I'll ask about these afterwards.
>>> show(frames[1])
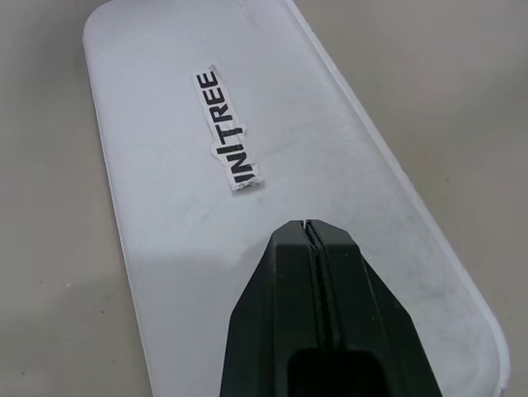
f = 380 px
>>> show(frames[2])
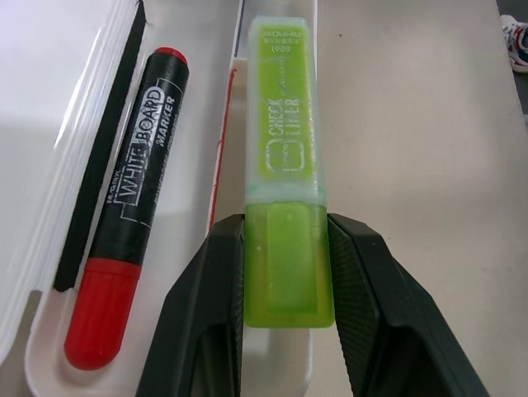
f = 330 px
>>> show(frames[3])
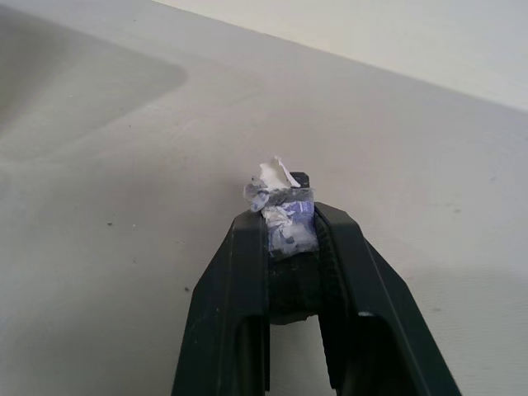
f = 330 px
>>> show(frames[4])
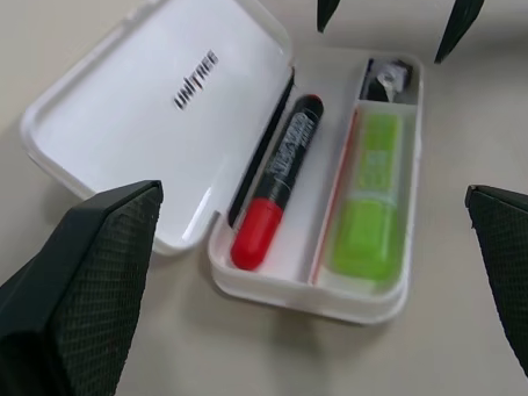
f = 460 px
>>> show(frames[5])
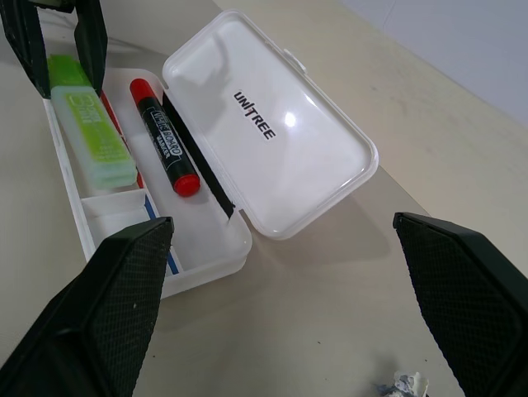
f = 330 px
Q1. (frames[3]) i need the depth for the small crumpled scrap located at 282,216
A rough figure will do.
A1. 8 cm

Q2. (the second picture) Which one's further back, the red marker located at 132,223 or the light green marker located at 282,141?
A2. the red marker

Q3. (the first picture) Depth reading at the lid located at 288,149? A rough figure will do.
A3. 11 cm

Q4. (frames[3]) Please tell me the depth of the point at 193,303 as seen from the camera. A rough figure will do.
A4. 6 cm

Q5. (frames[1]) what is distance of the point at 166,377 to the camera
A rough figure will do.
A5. 10 cm

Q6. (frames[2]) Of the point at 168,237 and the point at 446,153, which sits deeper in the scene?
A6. the point at 446,153

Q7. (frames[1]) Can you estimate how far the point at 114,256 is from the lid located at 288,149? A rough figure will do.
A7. 7 cm

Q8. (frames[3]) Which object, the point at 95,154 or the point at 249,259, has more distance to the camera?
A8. the point at 95,154

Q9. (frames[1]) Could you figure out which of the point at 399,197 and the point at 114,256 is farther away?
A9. the point at 114,256

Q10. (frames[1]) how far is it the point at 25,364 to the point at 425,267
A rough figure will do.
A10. 12 cm

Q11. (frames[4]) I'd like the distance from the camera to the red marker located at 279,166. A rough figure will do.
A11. 25 cm

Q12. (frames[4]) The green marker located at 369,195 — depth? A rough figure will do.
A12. 23 cm

